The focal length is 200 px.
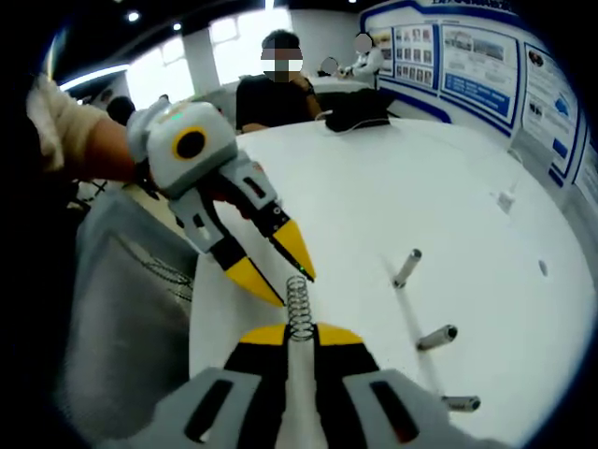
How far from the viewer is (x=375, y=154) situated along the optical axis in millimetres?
397

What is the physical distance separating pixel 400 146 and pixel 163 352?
2.055 ft

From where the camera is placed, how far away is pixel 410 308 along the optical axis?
176 mm

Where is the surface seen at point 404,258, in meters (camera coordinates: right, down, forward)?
(0.126, 0.034, 0.218)

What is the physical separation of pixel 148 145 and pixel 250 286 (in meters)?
0.129

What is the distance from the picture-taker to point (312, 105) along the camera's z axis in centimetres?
83.1

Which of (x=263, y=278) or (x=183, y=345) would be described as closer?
(x=263, y=278)

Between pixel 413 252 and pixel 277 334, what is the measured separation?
0.453ft

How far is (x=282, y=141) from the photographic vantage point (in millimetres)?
487

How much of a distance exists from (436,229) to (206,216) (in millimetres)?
293

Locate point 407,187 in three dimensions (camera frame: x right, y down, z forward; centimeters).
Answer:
(18.9, -7.8, 31.0)

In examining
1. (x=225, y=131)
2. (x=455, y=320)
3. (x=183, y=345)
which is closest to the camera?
(x=225, y=131)

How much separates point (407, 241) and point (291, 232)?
171mm

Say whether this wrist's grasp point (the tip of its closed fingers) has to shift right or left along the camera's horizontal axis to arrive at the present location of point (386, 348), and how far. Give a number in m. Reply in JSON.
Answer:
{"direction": "right", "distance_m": 0.077}

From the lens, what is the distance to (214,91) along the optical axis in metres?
3.158

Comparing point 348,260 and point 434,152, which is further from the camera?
point 434,152

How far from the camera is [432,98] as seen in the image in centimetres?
187.5

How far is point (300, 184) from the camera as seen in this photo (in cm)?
33.8

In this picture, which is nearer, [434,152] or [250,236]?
[250,236]

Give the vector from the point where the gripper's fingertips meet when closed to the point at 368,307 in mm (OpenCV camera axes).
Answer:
(65, 17, 60)

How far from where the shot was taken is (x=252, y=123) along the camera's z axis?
2.819 feet

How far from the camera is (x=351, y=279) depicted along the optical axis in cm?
21.0

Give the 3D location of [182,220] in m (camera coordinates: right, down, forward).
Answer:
(-0.098, -0.009, 0.140)

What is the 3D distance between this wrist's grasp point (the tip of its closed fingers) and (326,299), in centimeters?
7.5

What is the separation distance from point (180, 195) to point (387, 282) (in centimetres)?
22.7

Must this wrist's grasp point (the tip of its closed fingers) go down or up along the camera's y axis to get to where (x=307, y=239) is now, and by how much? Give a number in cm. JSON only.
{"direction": "up", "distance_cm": 5.0}

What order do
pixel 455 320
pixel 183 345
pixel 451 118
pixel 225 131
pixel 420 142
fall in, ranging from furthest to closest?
pixel 451 118 → pixel 420 142 → pixel 183 345 → pixel 455 320 → pixel 225 131
